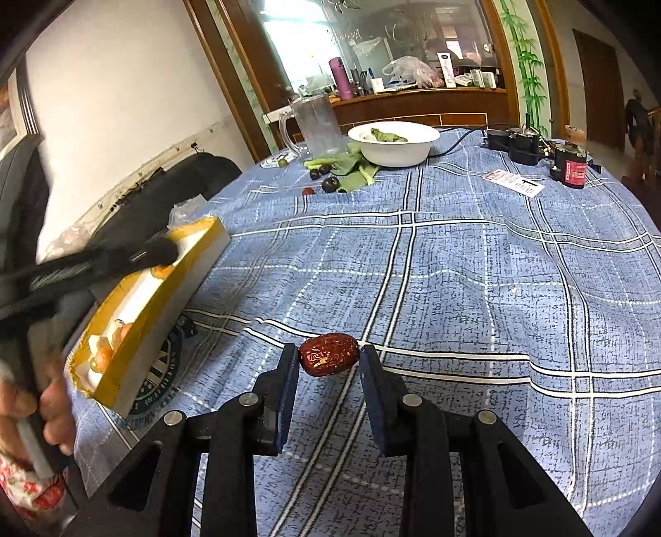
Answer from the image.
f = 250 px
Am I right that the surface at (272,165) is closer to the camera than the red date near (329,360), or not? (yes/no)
No.
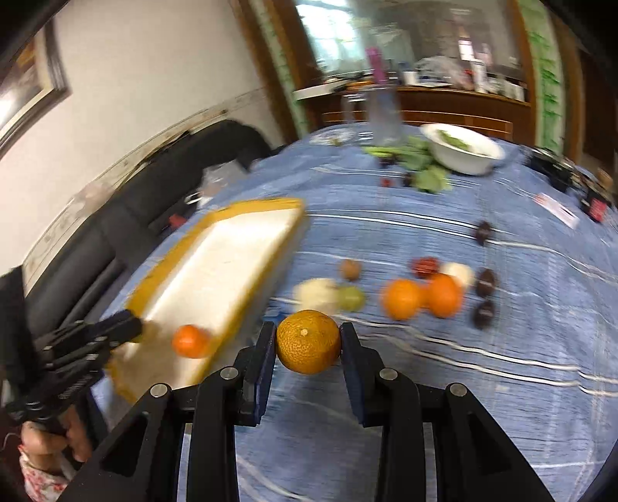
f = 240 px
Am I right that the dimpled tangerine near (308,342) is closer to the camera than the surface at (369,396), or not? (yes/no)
No.
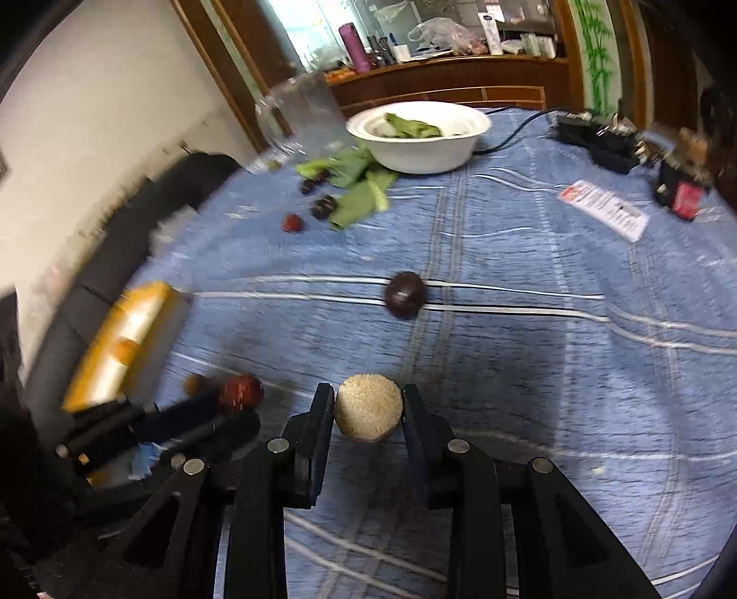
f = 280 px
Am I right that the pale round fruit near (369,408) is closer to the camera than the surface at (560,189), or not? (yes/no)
Yes.
